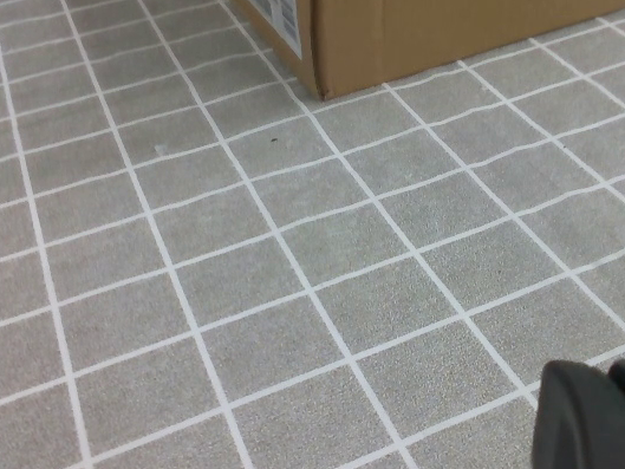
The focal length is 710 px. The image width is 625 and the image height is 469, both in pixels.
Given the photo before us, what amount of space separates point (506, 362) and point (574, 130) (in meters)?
0.152

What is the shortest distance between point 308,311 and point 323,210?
0.061 meters

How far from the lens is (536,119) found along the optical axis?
36.8cm

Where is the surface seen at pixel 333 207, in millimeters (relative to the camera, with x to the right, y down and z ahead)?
(10, -12, 330)

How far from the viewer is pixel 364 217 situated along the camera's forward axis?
12.70 inches

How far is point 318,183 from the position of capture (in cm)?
34.3

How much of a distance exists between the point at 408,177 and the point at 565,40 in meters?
0.155

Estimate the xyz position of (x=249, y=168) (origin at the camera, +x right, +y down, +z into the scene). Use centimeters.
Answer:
(-3.1, -3.3, 35.6)

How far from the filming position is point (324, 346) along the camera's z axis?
0.271m

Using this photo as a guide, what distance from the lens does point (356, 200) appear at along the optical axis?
333 millimetres

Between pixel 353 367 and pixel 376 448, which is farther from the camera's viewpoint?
pixel 353 367

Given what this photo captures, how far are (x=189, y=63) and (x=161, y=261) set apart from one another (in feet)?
0.555

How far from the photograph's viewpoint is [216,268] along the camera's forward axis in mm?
306

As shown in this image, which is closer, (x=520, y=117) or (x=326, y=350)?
(x=326, y=350)

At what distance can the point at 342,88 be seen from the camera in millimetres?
392

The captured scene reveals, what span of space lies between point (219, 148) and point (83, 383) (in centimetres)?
14.9

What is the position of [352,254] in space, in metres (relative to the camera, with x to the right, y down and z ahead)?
(0.017, 0.009, 0.306)

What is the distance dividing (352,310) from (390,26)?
6.66 inches

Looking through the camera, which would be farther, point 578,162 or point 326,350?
point 578,162

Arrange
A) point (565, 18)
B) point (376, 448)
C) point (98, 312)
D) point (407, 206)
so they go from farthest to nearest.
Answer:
point (565, 18) → point (407, 206) → point (98, 312) → point (376, 448)

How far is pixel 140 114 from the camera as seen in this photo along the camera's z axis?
1.312ft

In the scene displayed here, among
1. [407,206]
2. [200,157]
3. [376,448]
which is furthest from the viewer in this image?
[200,157]

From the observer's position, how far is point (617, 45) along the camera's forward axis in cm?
41.6
